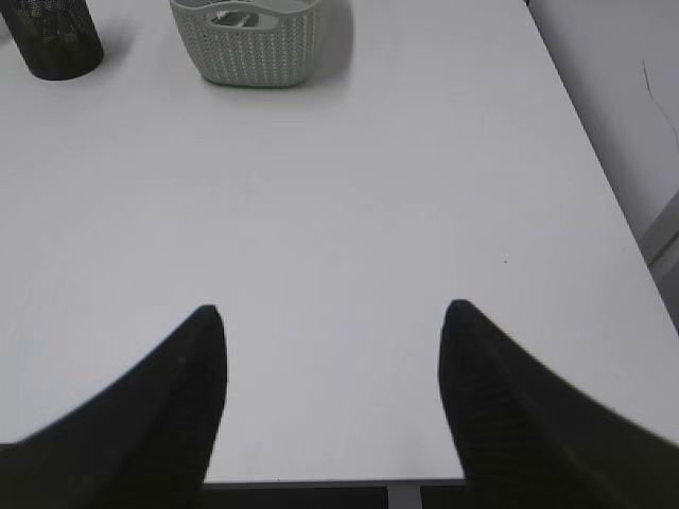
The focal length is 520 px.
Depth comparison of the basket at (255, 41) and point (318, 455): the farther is the basket at (255, 41).
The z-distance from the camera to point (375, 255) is 40 cm.
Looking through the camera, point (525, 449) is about 8 cm away.
